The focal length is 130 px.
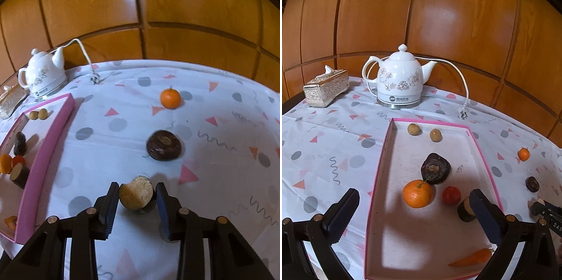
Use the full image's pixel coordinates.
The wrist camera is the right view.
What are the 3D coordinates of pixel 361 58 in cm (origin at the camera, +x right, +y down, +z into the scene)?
(-26.4, -37.8, 47.0)

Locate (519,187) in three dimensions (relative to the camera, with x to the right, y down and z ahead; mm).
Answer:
(232, 104, 233)

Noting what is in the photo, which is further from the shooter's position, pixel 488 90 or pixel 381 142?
pixel 488 90

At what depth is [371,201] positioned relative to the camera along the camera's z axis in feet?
0.461

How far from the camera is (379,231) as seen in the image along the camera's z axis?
136 millimetres

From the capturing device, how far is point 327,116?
32.2 cm

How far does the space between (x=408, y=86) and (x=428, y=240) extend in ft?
1.185

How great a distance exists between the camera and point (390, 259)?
0.109 meters

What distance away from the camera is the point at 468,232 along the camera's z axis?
5.91 inches

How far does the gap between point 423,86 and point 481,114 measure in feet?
0.804

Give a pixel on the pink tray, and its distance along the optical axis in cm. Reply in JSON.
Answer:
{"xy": [381, 163], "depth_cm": 20.0}

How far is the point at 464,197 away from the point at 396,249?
0.433 feet

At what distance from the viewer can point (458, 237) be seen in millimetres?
144

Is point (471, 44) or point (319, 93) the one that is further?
point (471, 44)

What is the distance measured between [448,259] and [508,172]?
0.787 ft

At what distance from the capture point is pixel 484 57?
37.5cm

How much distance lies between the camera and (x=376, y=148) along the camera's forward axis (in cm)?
25.4

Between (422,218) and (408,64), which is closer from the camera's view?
(422,218)
